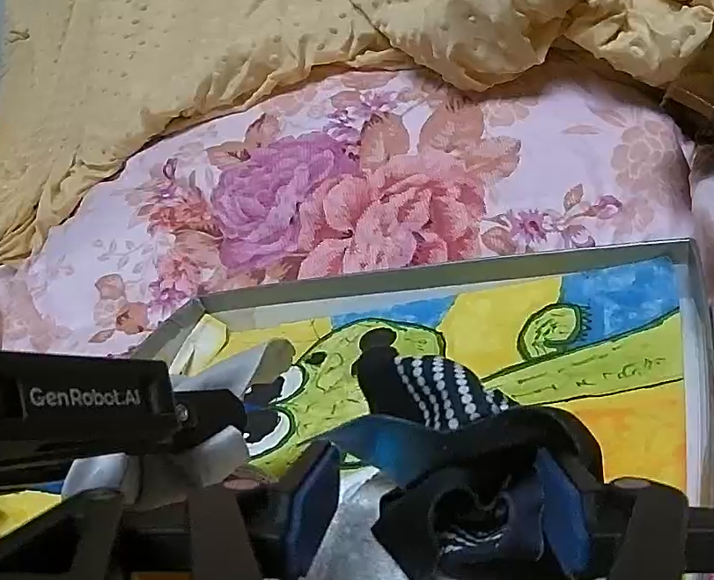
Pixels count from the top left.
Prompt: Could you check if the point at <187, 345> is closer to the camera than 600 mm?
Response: Yes.

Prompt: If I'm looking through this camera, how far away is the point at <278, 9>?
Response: 629 mm.

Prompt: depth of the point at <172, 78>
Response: 637 mm.

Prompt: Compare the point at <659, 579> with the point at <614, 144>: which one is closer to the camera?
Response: The point at <659, 579>.

